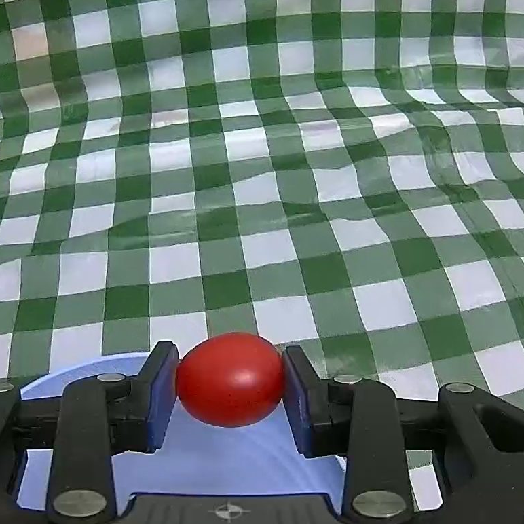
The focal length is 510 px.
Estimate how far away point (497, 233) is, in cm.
32.5
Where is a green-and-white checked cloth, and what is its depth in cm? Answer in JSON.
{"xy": [383, 77], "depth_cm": 47.6}
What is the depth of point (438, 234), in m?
0.33
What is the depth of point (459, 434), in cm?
7.3
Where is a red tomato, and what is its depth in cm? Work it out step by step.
Pixel: (229, 381)
Endpoints: (230, 332), (230, 426)
Size in the image = 426 - 332 = 94 px
Real size ≈ 2.6 cm
Distance = focal length · real size / size in the image = 510 · 2.6 / 94 = 14.1 cm
